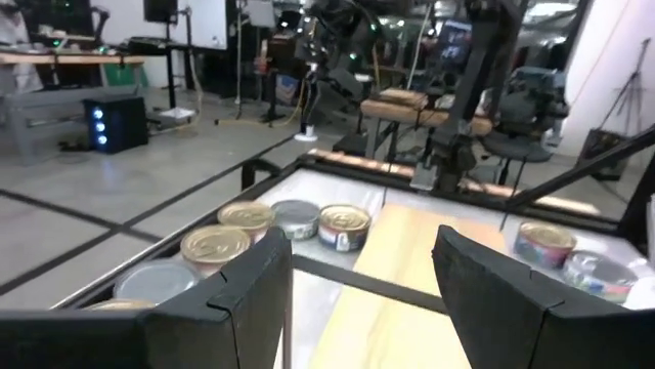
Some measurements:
Operator: Distance between end-effector fingertips and the gold-lidded tin near (344, 219)? Give it in centimeters.
Robot: 43.6
